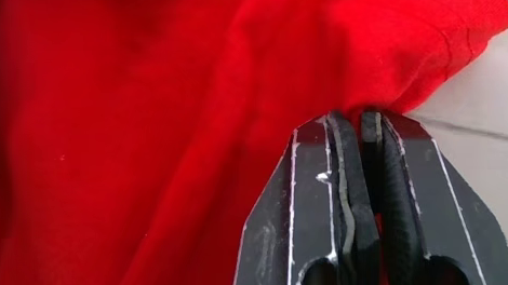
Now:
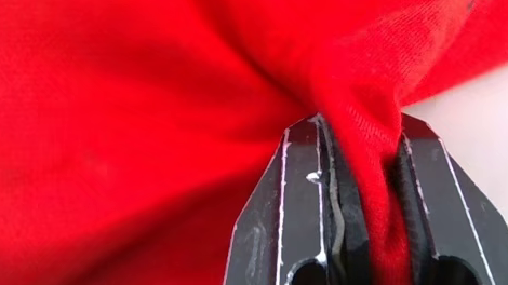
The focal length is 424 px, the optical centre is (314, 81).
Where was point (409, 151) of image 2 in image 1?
on the gripper
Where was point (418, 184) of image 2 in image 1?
on the gripper
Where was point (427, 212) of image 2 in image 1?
on the gripper
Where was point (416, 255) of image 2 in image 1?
on the gripper
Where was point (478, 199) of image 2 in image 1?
on the gripper
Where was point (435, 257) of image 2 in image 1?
on the gripper
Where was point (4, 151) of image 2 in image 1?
out of view
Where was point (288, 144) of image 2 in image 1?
on the gripper
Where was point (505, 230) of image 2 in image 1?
on the gripper
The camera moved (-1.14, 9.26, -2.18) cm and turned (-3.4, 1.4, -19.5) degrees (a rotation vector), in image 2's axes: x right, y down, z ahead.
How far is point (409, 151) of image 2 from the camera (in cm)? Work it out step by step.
Same point in image 1: it moves with the camera, so can't triangulate
Depth ≈ 7.1 cm
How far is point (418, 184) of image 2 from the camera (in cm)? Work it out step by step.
Same point in image 1: it moves with the camera, so can't triangulate
Depth ≈ 6.6 cm
